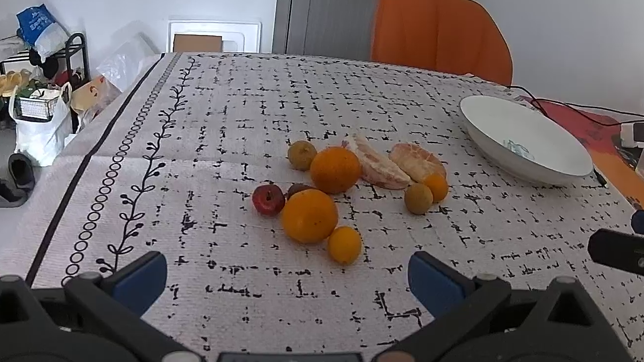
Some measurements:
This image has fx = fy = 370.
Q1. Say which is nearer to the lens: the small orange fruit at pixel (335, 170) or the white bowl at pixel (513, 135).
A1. The small orange fruit.

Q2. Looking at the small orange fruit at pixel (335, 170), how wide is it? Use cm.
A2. Approx. 4 centimetres.

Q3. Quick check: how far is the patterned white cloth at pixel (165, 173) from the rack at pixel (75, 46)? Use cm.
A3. Approx. 170 centimetres.

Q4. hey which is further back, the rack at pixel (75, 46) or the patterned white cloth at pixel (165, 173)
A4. The rack.

